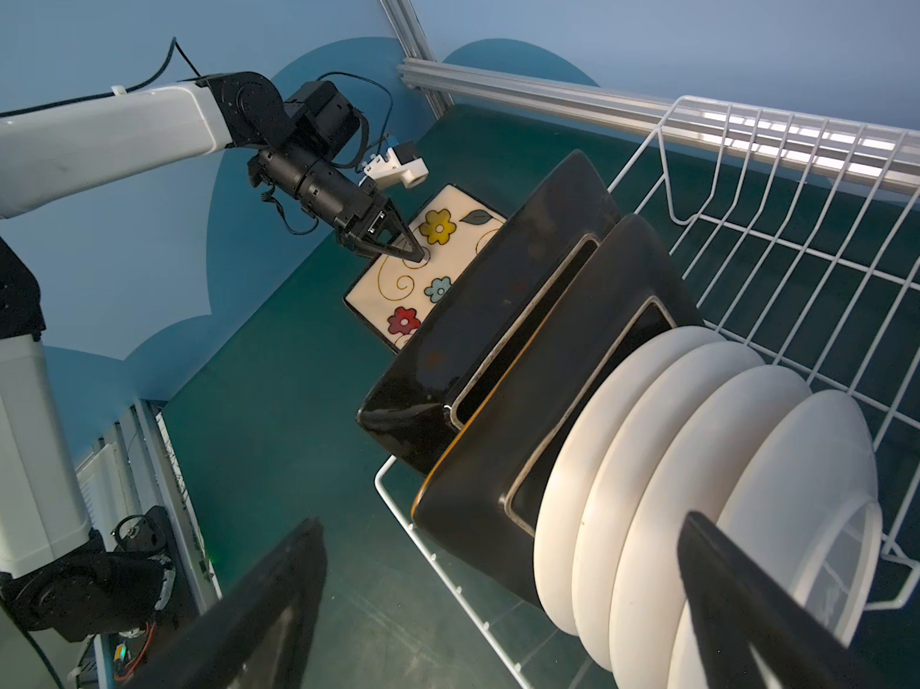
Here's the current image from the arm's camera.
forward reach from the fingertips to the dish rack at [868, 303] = 25 centimetres
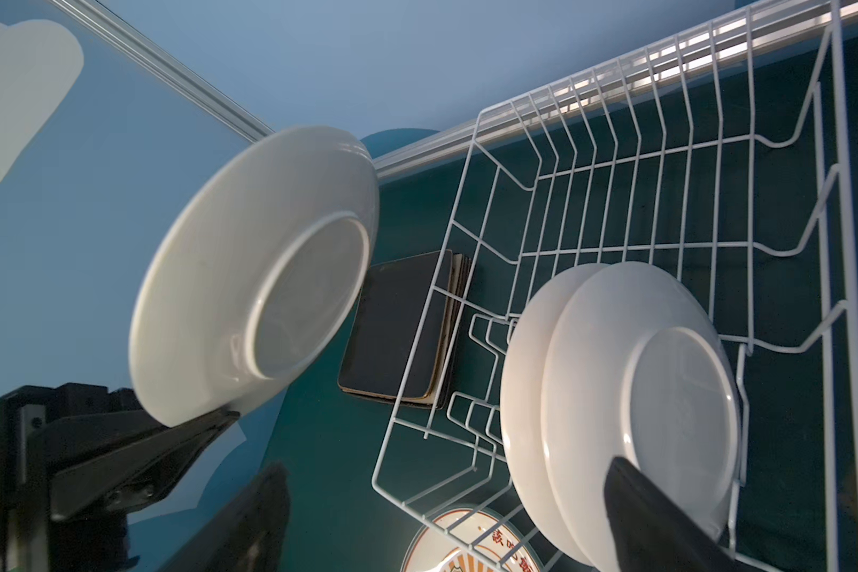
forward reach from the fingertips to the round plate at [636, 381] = 11 centimetres
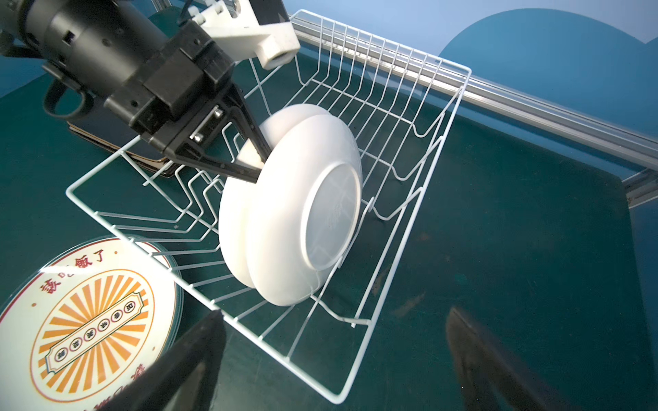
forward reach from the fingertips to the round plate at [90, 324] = 12 centimetres
